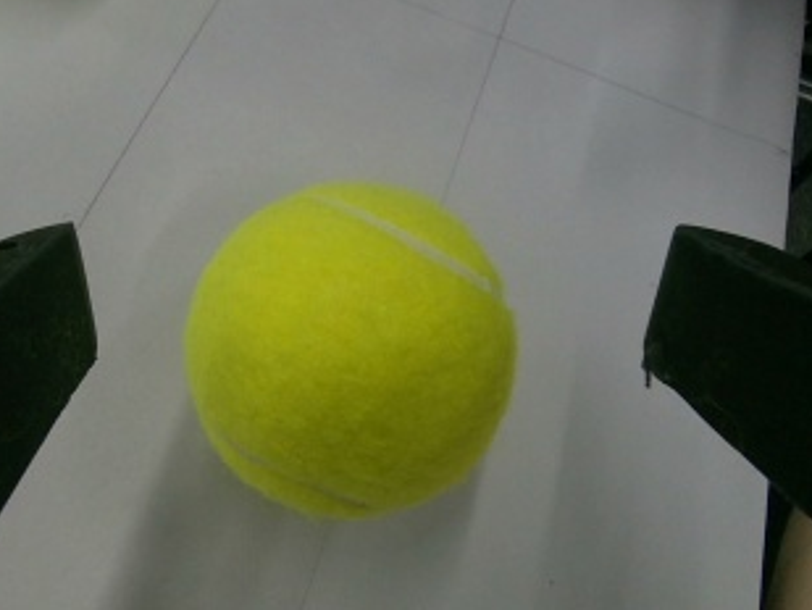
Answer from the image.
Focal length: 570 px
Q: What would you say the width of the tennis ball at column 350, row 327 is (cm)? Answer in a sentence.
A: The real width of the tennis ball at column 350, row 327 is roughly 5.9 cm.
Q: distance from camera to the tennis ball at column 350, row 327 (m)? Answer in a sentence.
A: The camera is separated from the tennis ball at column 350, row 327 by 0.089 m.
